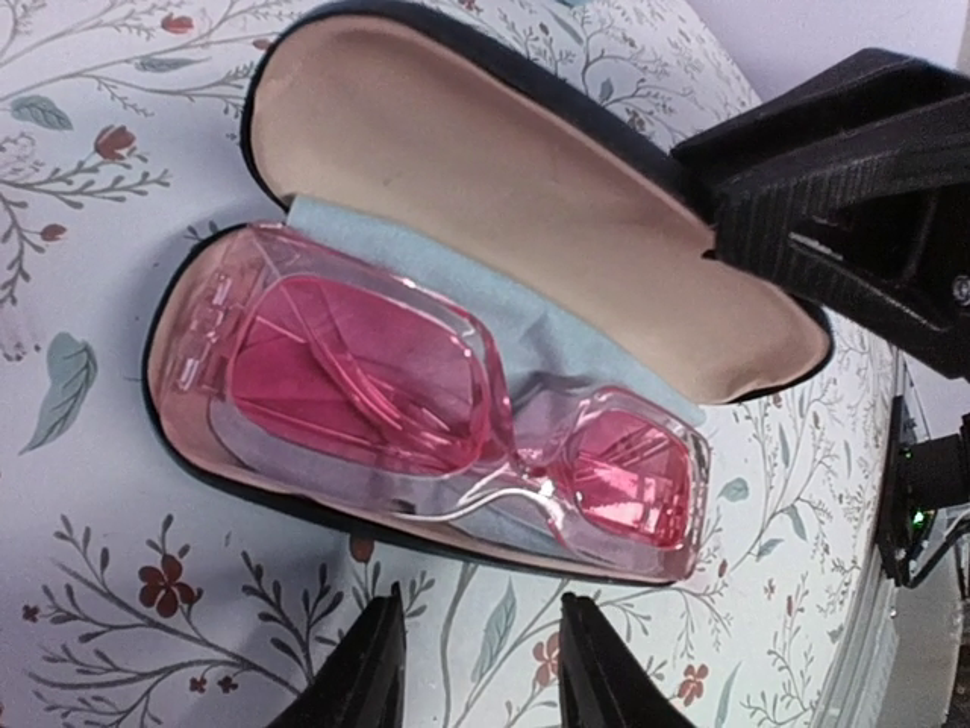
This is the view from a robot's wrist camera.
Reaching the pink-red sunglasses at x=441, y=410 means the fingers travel 0.01 metres to the left, 0.03 metres up and 0.02 metres forward.
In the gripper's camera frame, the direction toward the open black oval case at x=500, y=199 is up.
